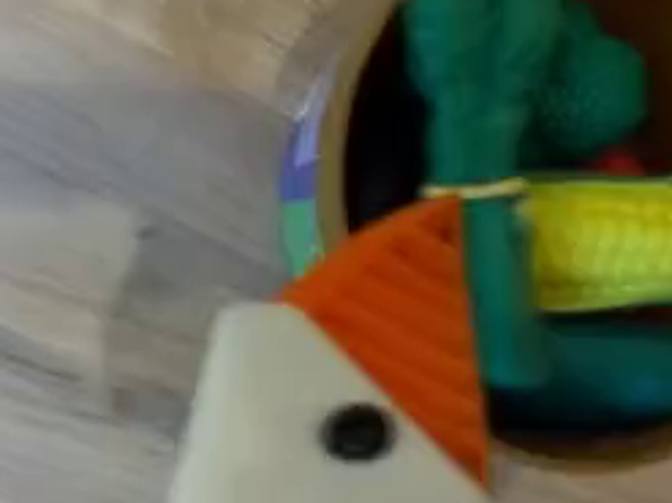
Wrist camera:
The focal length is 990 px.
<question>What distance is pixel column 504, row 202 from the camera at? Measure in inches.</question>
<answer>9.0</answer>
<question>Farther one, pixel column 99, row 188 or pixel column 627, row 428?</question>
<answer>pixel column 99, row 188</answer>
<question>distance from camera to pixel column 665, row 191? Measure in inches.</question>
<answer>9.6</answer>
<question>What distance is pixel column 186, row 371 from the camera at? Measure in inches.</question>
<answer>12.0</answer>
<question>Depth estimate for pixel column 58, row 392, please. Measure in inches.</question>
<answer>11.6</answer>
